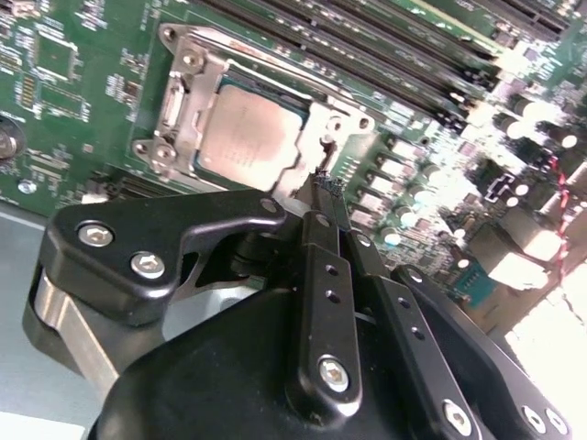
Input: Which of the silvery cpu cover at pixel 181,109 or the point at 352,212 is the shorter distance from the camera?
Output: silvery cpu cover at pixel 181,109
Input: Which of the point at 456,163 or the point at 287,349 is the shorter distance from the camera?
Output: point at 287,349
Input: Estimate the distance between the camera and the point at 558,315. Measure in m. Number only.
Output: 0.173
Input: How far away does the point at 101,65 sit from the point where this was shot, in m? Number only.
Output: 0.160
